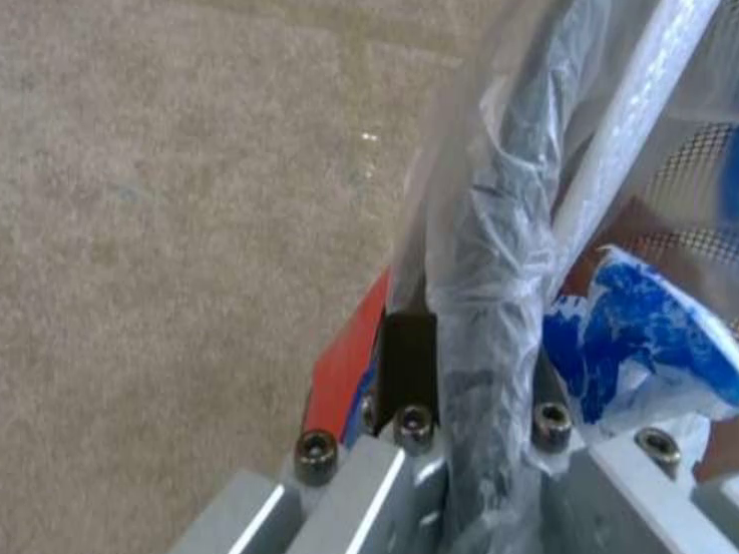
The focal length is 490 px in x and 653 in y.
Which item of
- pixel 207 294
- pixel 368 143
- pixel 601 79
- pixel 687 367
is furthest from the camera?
pixel 368 143

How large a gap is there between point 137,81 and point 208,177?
4.65 inches

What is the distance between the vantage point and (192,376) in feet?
1.452

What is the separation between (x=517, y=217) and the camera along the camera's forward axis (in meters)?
0.123

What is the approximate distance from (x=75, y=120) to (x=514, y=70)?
1.687 ft

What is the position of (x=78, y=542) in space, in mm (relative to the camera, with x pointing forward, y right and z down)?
(372, -216, 149)

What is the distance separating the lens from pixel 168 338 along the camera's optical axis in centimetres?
45.1

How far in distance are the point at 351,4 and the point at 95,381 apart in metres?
0.496

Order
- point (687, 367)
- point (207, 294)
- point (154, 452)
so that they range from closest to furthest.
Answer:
point (687, 367), point (154, 452), point (207, 294)

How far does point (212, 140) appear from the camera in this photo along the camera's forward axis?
55.1cm

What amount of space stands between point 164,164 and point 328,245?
177mm

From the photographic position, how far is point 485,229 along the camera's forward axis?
123 mm

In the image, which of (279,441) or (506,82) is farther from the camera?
(279,441)

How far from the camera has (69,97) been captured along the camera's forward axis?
1.725 ft

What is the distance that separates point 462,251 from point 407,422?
39 mm

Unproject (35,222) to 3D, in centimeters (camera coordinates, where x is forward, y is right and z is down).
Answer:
(46.4, -30.1, -3.6)

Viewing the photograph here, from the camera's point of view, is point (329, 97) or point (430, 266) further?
point (329, 97)

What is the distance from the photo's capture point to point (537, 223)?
0.121m

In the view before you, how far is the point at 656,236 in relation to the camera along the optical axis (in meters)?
0.228

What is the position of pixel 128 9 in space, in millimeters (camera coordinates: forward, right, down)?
(587, -274, -229)

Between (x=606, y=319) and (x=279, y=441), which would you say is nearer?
(x=606, y=319)

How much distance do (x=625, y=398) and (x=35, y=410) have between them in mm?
429

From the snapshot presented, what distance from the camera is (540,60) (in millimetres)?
131
